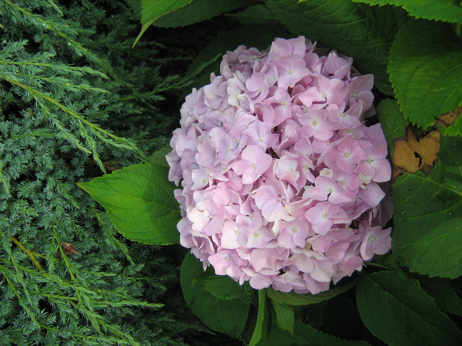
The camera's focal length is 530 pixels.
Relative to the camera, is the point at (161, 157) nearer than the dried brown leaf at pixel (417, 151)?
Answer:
No
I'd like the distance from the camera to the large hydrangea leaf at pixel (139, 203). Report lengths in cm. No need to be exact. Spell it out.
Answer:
Forty-one centimetres
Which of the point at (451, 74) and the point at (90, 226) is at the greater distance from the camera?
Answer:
The point at (90, 226)
